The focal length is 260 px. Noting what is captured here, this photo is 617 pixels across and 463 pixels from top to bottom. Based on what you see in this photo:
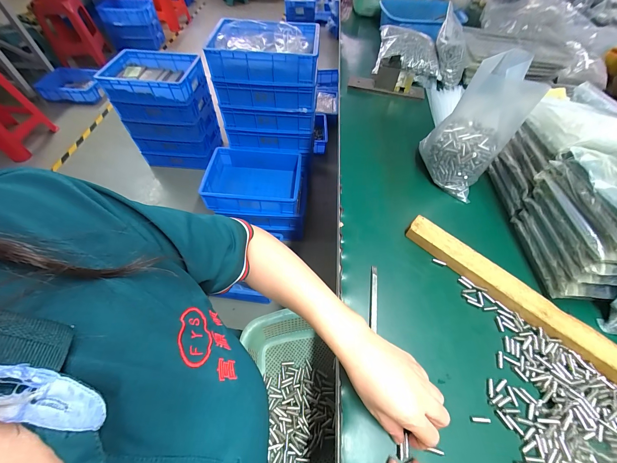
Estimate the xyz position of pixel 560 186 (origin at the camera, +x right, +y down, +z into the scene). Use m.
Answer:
(0.367, -0.066, 0.379)

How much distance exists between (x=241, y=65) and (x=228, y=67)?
0.169 feet

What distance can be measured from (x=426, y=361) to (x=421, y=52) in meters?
0.76

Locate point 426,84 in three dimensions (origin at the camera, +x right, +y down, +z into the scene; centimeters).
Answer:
(33.8, -42.2, 74.7)

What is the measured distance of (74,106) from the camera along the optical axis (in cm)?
184.9

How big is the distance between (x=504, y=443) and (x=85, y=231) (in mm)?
463

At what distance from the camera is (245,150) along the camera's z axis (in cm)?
123.3

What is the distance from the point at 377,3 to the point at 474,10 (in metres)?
0.49

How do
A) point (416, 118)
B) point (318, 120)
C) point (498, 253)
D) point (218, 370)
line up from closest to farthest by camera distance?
point (218, 370) → point (498, 253) → point (416, 118) → point (318, 120)

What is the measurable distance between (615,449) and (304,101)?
112.4 centimetres

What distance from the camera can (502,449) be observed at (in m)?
0.29

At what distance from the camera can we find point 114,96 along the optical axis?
122.7 cm

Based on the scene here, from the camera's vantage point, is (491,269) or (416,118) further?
(416,118)

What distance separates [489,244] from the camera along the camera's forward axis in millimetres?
492

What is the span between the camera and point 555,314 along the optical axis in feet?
1.20

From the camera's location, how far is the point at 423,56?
2.317 ft

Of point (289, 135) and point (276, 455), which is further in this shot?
point (289, 135)

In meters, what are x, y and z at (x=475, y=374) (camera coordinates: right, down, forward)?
(0.216, 0.186, 0.338)

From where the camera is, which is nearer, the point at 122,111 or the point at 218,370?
the point at 218,370

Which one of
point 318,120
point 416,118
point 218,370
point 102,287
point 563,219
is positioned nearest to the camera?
point 102,287

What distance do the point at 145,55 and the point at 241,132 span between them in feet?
2.25

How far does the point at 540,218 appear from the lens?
422mm

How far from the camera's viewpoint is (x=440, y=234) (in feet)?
1.44
